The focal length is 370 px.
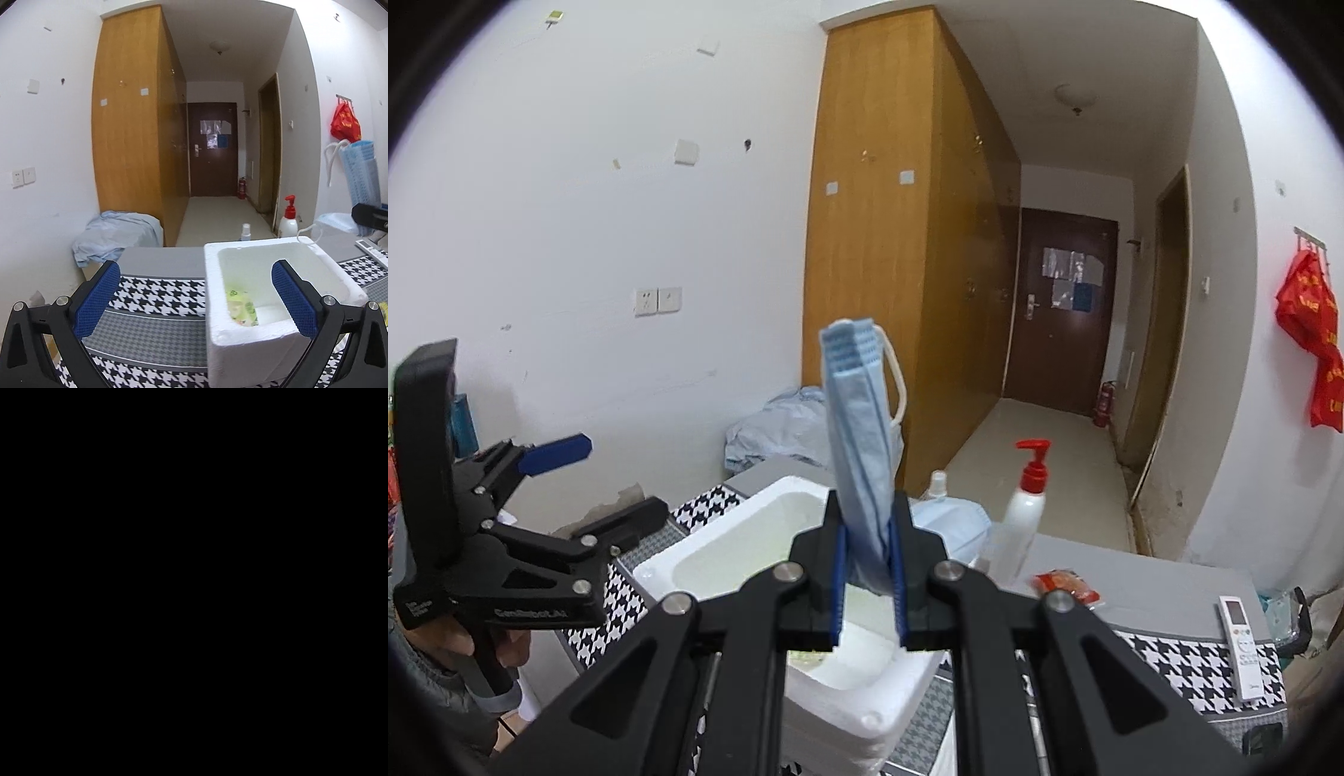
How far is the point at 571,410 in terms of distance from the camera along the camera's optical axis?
2.712ft

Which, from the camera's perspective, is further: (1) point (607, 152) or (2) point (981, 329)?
(2) point (981, 329)

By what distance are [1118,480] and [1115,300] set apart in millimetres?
1902

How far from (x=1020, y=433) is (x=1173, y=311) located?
1.597m

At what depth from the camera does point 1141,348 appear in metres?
2.198

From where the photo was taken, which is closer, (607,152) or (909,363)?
(607,152)

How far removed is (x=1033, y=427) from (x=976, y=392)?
2.714 ft

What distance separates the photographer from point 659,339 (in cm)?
106.0

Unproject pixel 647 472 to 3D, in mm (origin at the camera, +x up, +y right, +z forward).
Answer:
(-236, -773, 1112)

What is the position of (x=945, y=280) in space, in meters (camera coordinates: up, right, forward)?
(0.565, 0.355, 1.558)

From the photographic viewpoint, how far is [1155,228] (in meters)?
1.818

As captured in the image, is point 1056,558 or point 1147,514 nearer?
point 1056,558

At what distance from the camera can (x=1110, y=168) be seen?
2352mm

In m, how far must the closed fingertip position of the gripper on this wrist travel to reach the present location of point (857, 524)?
0.029

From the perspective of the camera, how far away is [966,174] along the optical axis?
1561 millimetres

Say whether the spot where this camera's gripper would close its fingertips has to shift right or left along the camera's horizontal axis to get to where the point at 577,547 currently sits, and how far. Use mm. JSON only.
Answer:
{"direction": "left", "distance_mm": 116}

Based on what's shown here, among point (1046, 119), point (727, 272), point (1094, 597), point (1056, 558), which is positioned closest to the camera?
point (1094, 597)

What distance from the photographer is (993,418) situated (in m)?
3.154

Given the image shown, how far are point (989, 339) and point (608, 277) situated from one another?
2.476m

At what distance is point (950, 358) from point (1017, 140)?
2.368 meters

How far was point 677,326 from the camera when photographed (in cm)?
111.1

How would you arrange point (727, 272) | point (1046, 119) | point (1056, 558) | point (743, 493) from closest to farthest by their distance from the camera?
point (1056, 558)
point (743, 493)
point (727, 272)
point (1046, 119)

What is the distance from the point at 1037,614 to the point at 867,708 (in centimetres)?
11.1

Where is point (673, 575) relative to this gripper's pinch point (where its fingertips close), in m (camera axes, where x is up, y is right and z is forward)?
(-0.069, -0.123, 0.060)

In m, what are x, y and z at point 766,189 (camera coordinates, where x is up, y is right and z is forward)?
(0.883, -0.408, 1.264)

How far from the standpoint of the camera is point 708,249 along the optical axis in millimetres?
1129

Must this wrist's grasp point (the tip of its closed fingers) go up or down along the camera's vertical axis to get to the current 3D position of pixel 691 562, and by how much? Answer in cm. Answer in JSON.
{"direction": "down", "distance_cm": 6.6}
